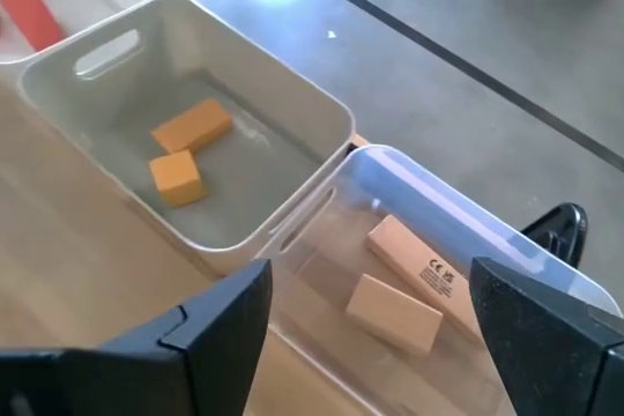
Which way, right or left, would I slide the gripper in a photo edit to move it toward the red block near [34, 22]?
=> left
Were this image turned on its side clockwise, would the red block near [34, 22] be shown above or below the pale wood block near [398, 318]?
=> above
